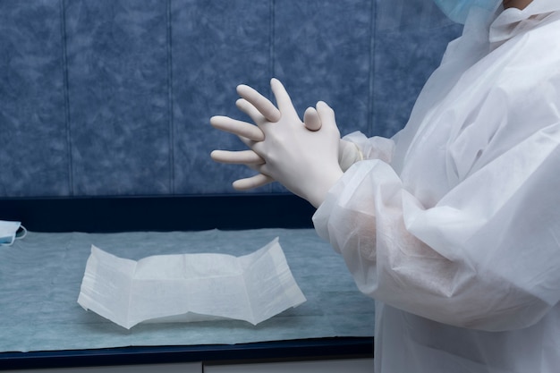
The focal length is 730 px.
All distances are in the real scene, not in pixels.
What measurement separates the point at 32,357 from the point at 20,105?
0.89m

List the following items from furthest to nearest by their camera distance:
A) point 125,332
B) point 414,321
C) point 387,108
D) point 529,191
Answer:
point 387,108 → point 125,332 → point 414,321 → point 529,191

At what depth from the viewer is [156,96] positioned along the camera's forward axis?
1901 mm

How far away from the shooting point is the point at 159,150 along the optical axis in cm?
193

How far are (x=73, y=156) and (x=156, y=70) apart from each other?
31 centimetres

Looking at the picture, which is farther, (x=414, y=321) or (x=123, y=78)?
(x=123, y=78)

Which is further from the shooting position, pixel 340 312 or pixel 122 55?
pixel 122 55

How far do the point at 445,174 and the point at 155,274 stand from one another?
76 cm

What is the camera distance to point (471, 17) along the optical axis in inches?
40.6

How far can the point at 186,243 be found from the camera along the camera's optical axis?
181 cm

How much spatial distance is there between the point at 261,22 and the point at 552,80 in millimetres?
1196

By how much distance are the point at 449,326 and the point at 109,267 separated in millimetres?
739

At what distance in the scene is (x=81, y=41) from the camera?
6.07 ft

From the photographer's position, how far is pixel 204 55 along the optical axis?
6.22ft

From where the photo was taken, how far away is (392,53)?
6.42 feet

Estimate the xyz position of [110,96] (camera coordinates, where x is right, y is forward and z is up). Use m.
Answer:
(-0.44, 1.88, 0.23)

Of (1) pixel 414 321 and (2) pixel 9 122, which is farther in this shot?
(2) pixel 9 122

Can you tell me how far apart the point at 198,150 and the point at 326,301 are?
0.70 m

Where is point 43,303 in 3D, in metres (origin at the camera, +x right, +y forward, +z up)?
(-0.44, 1.36, -0.22)

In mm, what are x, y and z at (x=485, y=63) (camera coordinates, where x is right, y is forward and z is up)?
(275, 975, 164)

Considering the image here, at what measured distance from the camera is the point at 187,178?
77.0 inches

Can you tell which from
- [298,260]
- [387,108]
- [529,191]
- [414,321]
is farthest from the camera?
[387,108]

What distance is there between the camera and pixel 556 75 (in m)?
0.80
